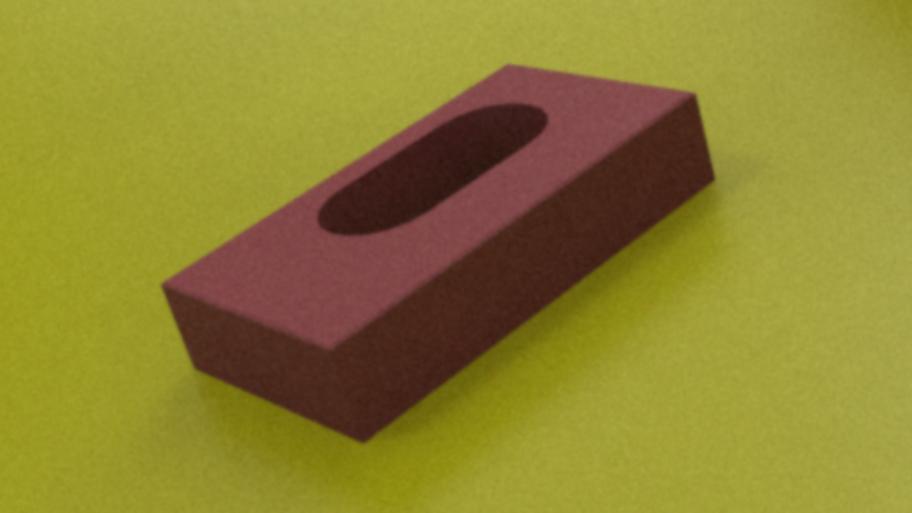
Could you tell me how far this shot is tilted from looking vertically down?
63 deg

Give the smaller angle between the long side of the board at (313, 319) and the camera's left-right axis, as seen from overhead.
43 deg

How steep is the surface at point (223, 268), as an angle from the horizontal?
0 deg

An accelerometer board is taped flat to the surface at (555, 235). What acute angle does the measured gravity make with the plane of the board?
0 deg

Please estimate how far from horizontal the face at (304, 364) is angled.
90 deg

